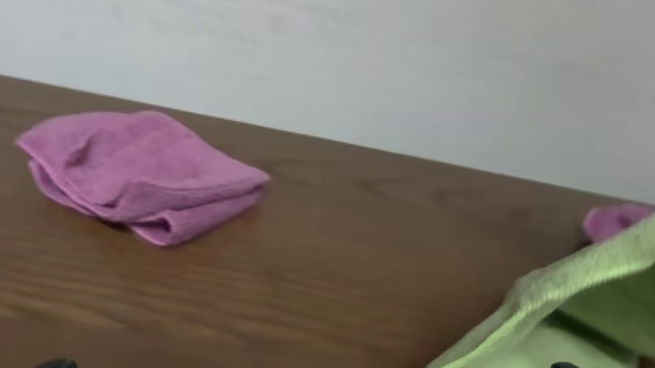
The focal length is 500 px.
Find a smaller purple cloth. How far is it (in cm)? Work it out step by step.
Location: (190, 186)
Endpoints: (35, 126), (240, 212)
Apparent span = √((240 - 35)² + (212 - 126)²) = 222 px
True span ≈ 18.3 cm
Depth = focal length × true span / apparent span = 500 × 18.3 / 222 = 41.2 cm
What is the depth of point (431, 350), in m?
0.36
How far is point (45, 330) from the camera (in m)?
0.29
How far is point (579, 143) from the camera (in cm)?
70.7
